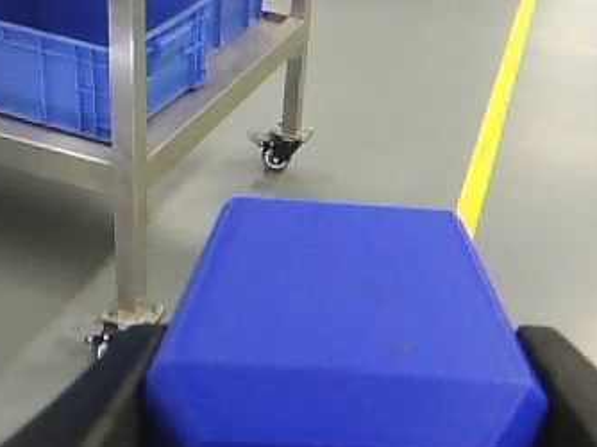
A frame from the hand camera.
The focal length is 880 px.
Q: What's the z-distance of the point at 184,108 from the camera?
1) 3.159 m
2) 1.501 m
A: 2
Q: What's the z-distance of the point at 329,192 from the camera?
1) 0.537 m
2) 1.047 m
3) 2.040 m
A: 3
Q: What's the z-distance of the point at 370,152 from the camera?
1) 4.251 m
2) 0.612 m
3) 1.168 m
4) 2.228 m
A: 4
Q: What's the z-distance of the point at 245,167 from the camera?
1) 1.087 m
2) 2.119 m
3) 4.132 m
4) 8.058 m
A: 2
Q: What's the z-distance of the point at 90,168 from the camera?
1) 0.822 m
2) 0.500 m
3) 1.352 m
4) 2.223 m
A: 3
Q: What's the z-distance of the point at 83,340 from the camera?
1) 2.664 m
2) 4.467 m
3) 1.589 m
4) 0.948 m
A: 3
